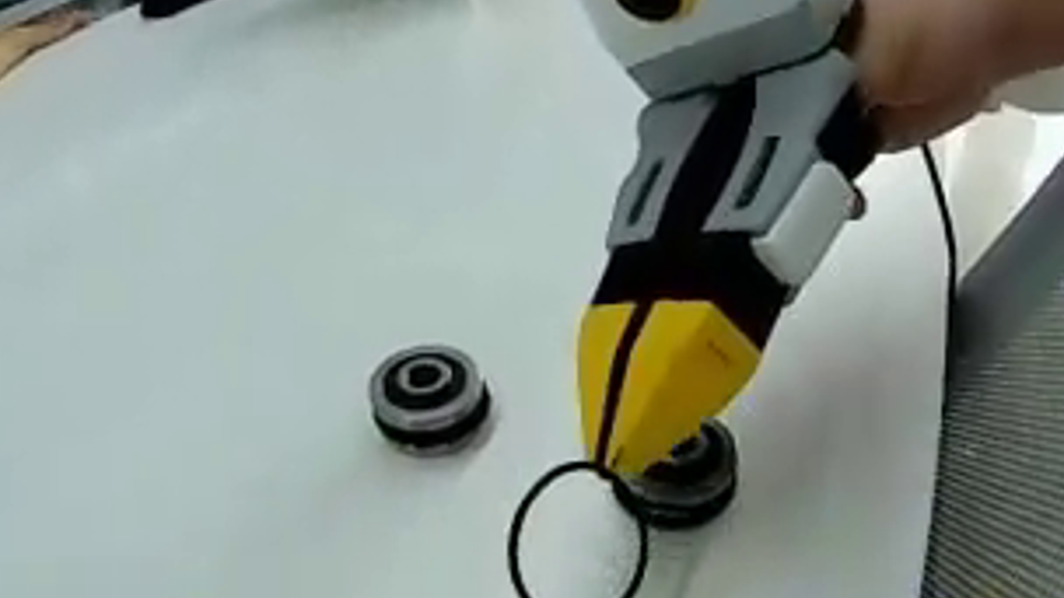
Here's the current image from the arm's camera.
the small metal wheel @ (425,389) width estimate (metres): 0.04
